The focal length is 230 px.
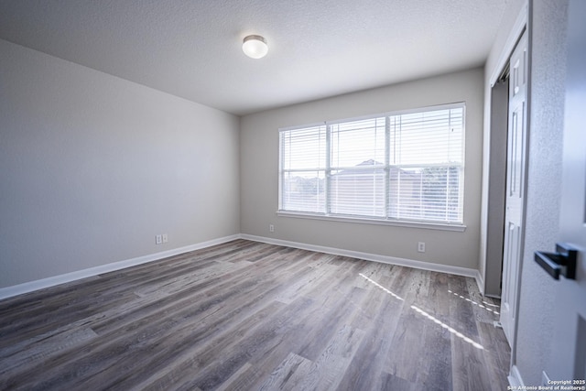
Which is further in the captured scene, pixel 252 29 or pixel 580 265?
pixel 252 29

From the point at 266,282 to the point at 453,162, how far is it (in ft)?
9.25

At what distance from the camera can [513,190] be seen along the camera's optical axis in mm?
1741

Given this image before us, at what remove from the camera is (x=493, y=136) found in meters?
2.31

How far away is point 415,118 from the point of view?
3.23 meters

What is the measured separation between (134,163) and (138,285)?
1723 mm

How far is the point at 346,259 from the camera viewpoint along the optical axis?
11.9 feet

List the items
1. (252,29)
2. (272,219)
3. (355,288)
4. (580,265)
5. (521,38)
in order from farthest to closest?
1. (272,219)
2. (355,288)
3. (252,29)
4. (521,38)
5. (580,265)

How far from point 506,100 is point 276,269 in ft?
10.4

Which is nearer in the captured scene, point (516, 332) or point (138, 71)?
point (516, 332)

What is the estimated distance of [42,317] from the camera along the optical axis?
2047 millimetres

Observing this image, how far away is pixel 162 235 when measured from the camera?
371cm

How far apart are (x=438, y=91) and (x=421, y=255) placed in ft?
7.30

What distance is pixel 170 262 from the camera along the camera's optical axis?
348cm

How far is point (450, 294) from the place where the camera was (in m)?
2.46

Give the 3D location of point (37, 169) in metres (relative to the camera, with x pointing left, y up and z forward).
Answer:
(2.82, 0.28, 2.55)

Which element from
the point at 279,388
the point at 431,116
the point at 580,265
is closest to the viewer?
the point at 580,265

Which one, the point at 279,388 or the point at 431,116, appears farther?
the point at 431,116

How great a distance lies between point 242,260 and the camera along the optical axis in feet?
11.8

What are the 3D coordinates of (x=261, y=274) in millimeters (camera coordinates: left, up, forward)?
(414, -1031, 3041)

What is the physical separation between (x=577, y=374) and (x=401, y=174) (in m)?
3.01

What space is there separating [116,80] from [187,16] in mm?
1816

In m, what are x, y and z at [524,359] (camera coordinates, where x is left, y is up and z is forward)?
(-1.21, -0.86, 1.22)
